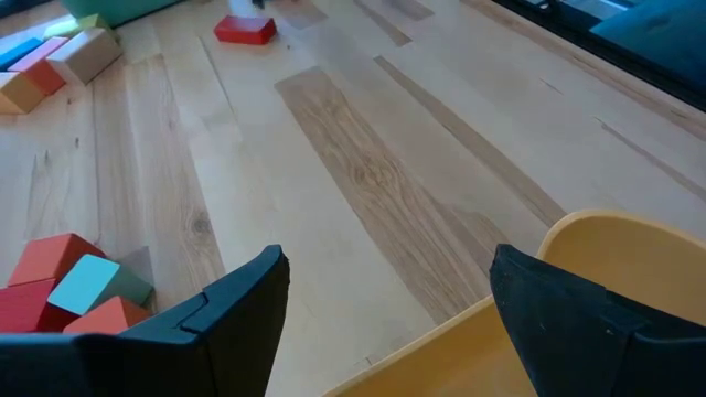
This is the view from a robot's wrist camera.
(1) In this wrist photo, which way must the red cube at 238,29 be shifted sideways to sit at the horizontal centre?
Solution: Right.
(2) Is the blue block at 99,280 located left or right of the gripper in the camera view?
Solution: Left.
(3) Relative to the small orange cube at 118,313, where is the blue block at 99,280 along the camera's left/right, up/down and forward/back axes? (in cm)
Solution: Left 1.9 centimetres, up 1.4 centimetres, forward 1.4 centimetres.
